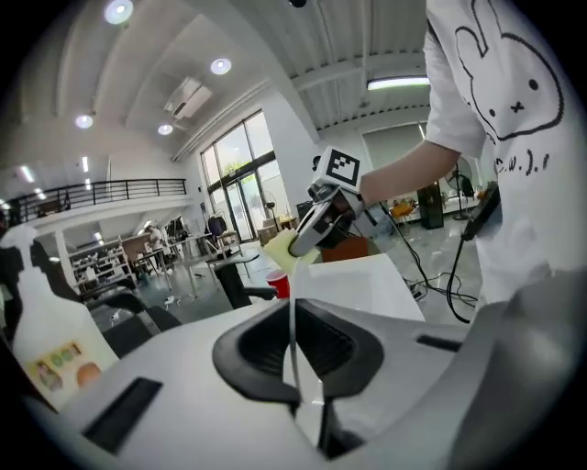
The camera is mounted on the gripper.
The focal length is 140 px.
Which is closest to the camera between the surface at (x=277, y=225) and the surface at (x=286, y=234)?
the surface at (x=286, y=234)

Could you estimate how far the surface at (x=265, y=233) is from the camera?
approximately 3.81 m

Give the depth of the surface at (x=309, y=153) relative to the camera.
approximately 3.44 m

Find out if the surface at (x=253, y=241) is farther than 2 m from the camera
yes

